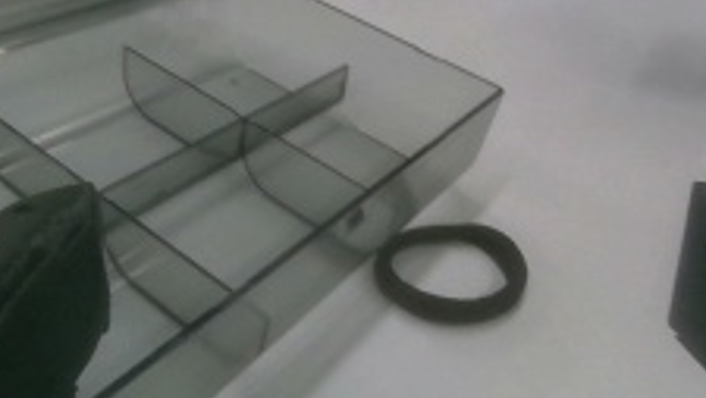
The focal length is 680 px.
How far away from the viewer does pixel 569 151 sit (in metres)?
0.298

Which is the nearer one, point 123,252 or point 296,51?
point 123,252

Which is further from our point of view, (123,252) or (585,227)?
(585,227)

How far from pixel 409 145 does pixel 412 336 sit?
0.292 feet

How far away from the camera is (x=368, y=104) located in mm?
267

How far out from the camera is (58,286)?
0.239ft

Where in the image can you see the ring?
(450, 271)

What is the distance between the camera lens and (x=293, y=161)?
0.215 m

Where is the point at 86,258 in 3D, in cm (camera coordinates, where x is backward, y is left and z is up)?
(-7.9, 3.2, -0.7)

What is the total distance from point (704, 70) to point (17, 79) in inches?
14.27

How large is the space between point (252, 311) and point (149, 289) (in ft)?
0.168

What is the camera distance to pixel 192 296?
6.84 inches

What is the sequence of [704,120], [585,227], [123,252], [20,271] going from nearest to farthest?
[20,271] < [123,252] < [585,227] < [704,120]

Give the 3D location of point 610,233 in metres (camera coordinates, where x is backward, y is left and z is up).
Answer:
(-0.259, -0.095, -0.013)

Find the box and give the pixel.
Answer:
(127, 158)

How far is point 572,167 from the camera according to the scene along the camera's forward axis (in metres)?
0.290

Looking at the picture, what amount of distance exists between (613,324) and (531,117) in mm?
122

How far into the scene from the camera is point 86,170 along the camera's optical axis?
8.73 inches

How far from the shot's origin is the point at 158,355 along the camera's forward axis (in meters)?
0.123
